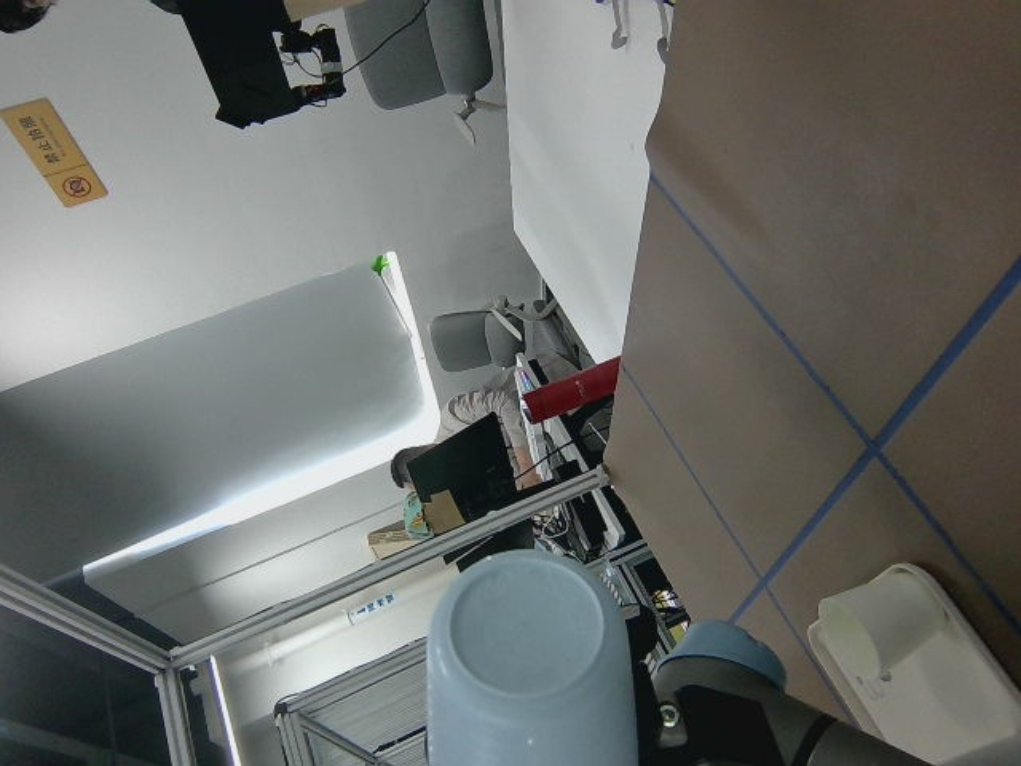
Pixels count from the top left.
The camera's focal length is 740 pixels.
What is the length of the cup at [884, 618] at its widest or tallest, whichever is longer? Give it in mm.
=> 109
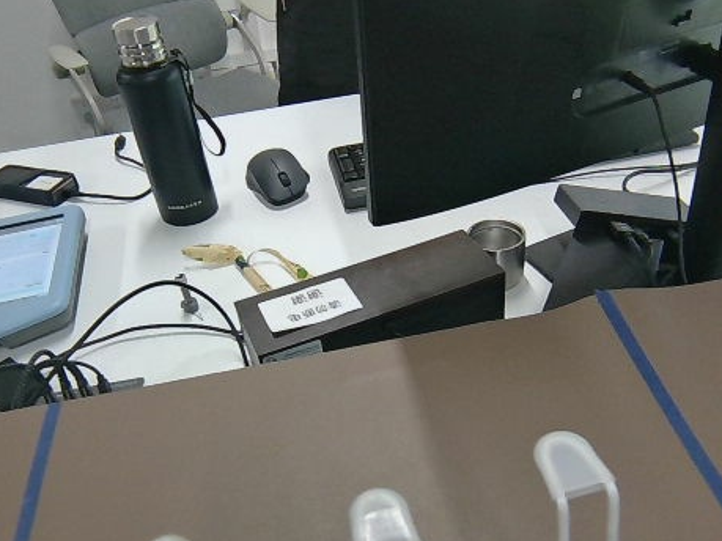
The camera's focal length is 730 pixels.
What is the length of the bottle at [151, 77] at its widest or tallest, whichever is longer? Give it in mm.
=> 227
